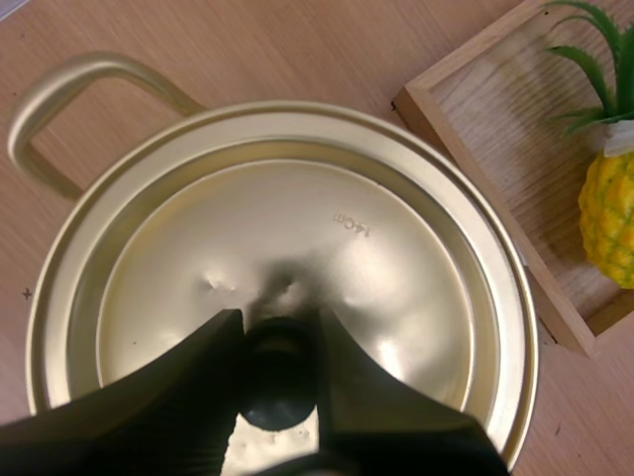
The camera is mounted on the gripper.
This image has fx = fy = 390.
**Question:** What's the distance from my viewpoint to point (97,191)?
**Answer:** 5.1 inches.

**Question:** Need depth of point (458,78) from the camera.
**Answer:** 7.7 inches.

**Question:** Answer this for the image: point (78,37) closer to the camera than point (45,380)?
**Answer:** No.

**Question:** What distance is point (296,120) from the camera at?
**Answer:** 5.2 inches.

